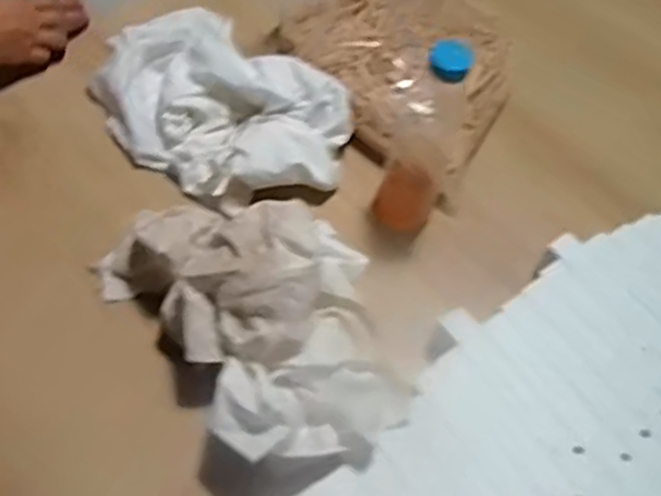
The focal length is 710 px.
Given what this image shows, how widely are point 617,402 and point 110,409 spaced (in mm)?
406

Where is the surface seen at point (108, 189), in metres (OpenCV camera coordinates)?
(-0.226, -0.060, 0.698)

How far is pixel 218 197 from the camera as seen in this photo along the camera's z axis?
2.260 ft

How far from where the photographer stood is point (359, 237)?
71.4 centimetres

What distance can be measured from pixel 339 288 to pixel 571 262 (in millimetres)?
210

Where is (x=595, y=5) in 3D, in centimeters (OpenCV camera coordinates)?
(37.0, -34.5, 100.8)

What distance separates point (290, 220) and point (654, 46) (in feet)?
2.28

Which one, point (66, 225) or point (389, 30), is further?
point (389, 30)

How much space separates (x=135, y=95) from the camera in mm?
761

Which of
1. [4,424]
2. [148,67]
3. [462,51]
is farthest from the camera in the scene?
[148,67]

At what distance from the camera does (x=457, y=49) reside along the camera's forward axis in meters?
0.53

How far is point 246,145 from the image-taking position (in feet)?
2.27

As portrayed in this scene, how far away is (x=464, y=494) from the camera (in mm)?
544

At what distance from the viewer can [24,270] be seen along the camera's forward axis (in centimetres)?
66.2

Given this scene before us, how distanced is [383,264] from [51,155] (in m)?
0.36

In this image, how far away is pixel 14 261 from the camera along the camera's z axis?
0.67 m

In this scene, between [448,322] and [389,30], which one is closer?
[448,322]

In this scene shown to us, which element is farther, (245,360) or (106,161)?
(106,161)

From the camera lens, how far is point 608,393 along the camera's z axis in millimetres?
586

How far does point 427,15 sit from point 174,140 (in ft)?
1.06

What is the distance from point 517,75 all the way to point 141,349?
27.42 inches

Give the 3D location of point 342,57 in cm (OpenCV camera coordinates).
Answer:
(1.0, -20.3, 73.8)

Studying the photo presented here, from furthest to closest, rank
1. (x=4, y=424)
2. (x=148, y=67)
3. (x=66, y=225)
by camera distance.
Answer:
1. (x=148, y=67)
2. (x=66, y=225)
3. (x=4, y=424)
